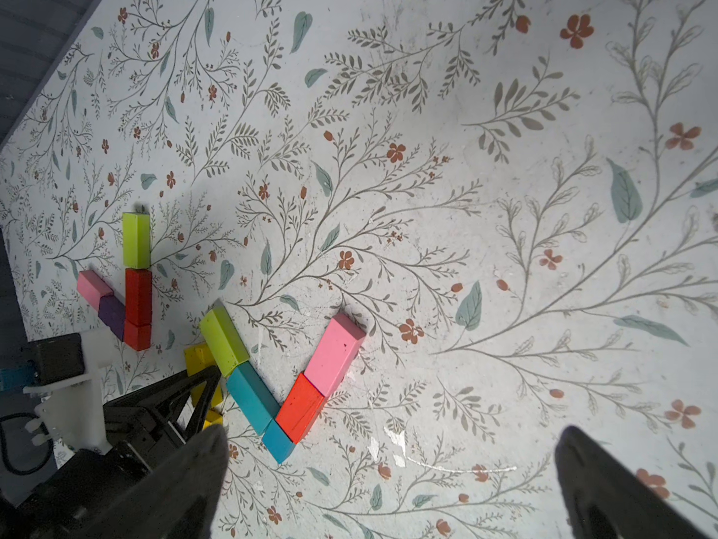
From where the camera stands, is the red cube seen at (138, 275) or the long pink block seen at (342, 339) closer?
The long pink block is nearer.
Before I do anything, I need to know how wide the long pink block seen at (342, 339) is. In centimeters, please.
3.1 cm
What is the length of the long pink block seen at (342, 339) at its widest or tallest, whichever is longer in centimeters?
around 6.4 cm
